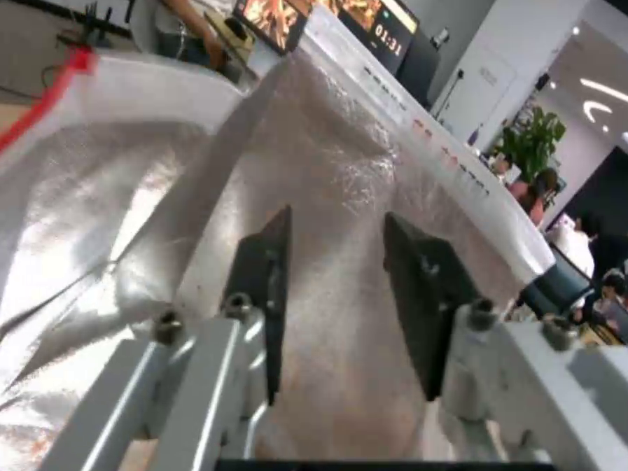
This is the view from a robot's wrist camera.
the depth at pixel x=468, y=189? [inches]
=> 10.7 inches.
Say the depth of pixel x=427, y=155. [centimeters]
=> 28.0 centimeters.
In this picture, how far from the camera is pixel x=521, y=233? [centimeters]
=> 25.2 centimeters.
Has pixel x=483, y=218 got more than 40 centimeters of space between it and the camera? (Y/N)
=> N.
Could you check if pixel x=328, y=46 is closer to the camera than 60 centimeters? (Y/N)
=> Y.
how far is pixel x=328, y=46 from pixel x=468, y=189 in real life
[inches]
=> 5.6 inches.
